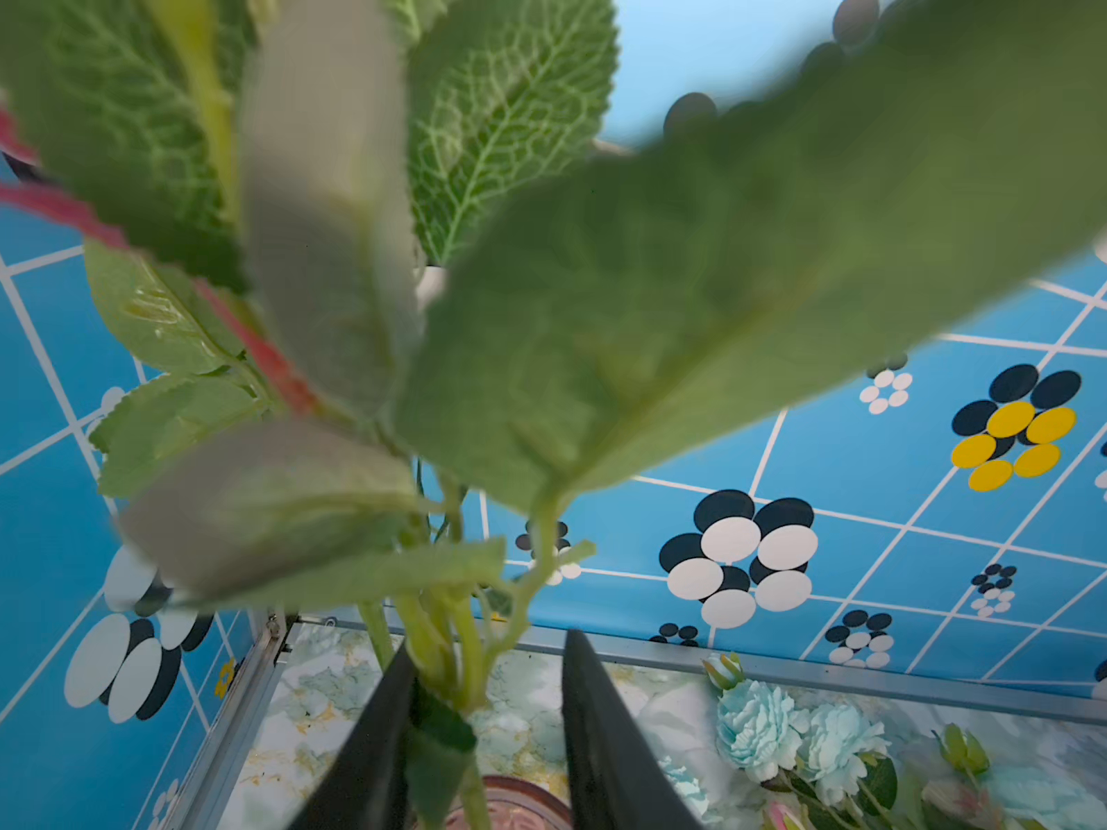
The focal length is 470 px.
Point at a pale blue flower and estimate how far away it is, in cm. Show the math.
Position in the image: (761, 721)
Endpoints: (729, 760), (790, 697)
Span in the image = sqrt((790 - 729)^2 + (760 - 697)^2) = 88 px
Real span: about 7.3 cm
Distance = focal length * real span / span in the image = 470 * 7.3 / 88 = 39.0 cm
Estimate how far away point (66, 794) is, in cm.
27.0
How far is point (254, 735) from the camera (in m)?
0.387
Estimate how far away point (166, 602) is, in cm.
34.2
